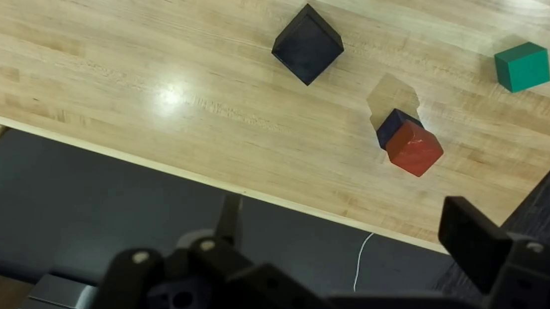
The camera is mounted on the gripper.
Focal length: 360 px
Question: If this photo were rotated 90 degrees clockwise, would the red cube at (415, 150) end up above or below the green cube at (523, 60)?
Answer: above

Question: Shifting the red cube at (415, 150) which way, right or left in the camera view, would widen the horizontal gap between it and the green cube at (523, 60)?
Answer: left

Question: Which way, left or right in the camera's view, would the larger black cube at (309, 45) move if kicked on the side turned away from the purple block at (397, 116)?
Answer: right

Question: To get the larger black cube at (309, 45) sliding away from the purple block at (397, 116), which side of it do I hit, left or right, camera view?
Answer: right

